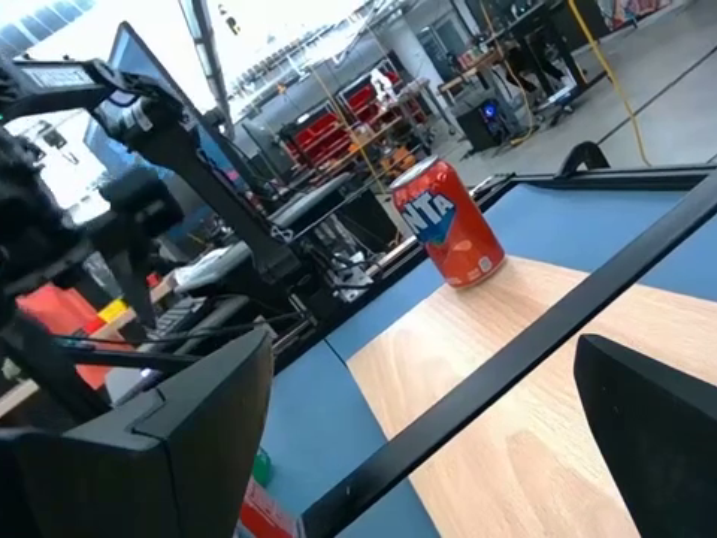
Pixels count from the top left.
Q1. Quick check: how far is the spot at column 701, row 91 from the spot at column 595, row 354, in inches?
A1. 139.2 in or so.

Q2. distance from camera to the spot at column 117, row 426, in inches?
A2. I'd estimate 2.5 in.

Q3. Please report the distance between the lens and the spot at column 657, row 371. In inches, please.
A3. Around 3.1 in.

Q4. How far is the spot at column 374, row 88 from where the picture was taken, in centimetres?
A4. It's about 436.7 cm away.

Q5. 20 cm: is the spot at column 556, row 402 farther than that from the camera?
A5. yes

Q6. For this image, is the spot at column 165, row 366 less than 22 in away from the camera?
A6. no

